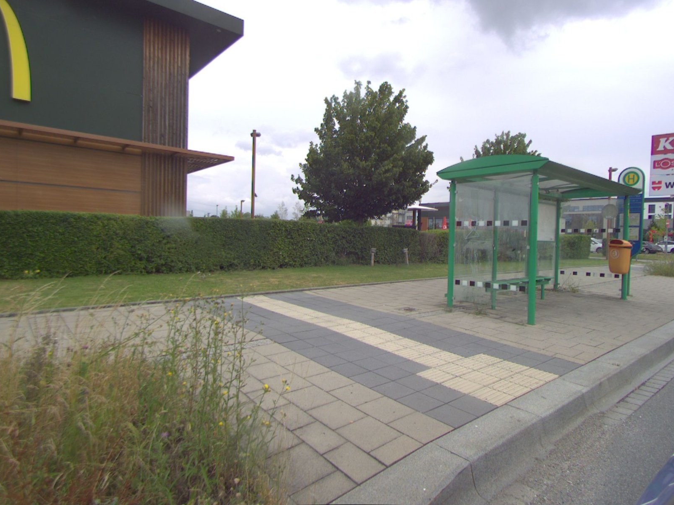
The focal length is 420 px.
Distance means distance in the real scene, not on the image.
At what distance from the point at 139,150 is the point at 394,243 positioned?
997cm

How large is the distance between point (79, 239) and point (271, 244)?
187 inches

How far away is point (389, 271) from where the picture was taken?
475 inches

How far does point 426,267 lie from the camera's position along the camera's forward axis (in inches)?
550

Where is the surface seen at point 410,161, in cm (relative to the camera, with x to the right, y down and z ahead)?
(247, -296, 1397)

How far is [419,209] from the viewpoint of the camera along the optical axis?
2592 centimetres

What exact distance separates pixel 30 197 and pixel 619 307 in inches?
652

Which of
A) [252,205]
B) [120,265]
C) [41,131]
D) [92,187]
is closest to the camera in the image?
[120,265]

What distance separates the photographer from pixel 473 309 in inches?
281

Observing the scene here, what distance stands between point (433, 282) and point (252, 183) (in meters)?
11.8

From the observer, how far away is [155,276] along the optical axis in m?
9.72

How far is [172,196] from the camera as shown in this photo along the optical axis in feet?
53.8

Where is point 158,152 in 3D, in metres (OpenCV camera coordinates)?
(-6.73, -3.63, 15.99)

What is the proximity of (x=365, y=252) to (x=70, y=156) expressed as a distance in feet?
34.3

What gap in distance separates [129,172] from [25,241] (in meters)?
7.27

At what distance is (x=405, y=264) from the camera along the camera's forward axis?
1447 centimetres

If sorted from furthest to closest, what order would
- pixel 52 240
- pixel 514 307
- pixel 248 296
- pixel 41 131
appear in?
pixel 41 131 > pixel 52 240 > pixel 248 296 > pixel 514 307

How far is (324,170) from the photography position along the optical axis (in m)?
14.3

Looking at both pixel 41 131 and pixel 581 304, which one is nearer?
pixel 581 304

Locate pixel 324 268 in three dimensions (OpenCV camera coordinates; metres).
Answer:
(-0.34, 0.45, 12.37)

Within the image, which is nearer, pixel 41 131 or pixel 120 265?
pixel 120 265

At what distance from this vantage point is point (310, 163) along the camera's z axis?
15032 mm

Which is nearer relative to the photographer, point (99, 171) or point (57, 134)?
point (57, 134)
